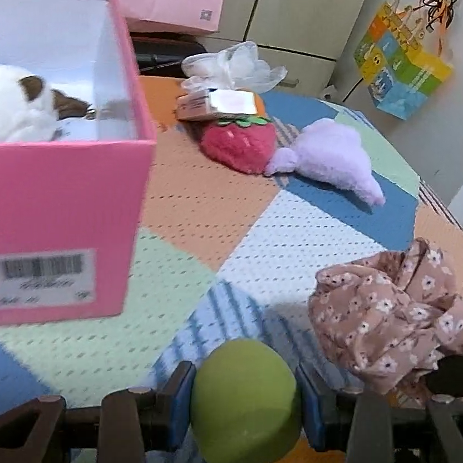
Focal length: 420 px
Operator: Which way across the photo must the soft green ball be dragged so that it reaches the lilac plush at (x=335, y=157)? Select right or left.
a. right b. left
Robot: a.
Operator: The soft green ball is fixed. To meet it, should the lilac plush at (x=335, y=157) go farther from the camera or closer to the camera? Select one of those two.
a. farther b. closer
Robot: b.
Operator: select left or right: which way must the scrunchie move to be horizontally centred in the image?
a. right b. left
Robot: b.
Operator: Given that the strawberry plush at (x=240, y=141) won't move, must the scrunchie go left or right to reach it?
a. right b. left
Robot: b.
